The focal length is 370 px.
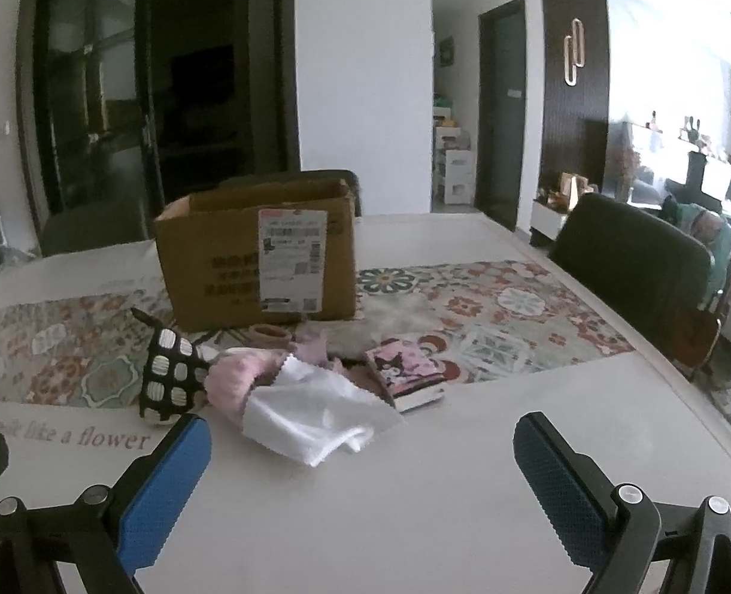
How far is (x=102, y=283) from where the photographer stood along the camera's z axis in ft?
1.933

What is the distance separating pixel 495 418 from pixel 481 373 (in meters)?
0.065

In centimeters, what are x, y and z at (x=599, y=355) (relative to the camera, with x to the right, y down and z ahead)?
(28.7, 6.9, 38.3)

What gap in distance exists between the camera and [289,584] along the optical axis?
182 mm

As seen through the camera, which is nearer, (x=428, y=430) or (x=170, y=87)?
(x=428, y=430)

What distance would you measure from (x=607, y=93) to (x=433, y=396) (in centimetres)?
315.1

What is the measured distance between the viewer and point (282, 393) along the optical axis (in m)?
0.273

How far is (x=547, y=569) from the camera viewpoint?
17.8 centimetres

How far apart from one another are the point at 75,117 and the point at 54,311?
1.587 metres

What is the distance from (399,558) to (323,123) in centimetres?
159.1

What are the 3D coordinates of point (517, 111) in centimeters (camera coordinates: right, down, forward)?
(132.3, -162.1, 273.5)

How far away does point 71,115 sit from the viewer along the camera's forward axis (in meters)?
1.303

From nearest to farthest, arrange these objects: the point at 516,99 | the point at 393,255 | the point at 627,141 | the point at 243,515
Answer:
1. the point at 243,515
2. the point at 393,255
3. the point at 627,141
4. the point at 516,99

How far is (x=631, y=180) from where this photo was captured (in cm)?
221.7

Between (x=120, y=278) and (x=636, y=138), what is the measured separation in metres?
3.455

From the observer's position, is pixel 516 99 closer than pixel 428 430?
No

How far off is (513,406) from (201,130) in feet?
5.921

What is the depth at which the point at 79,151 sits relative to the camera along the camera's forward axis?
1.407 metres

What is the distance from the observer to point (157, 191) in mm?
1584

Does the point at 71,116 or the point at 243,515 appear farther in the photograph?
the point at 71,116

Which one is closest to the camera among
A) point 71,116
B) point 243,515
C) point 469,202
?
point 243,515

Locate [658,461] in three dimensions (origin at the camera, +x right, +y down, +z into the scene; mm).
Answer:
(274, 150, 237)

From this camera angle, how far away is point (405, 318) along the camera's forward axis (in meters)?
0.464
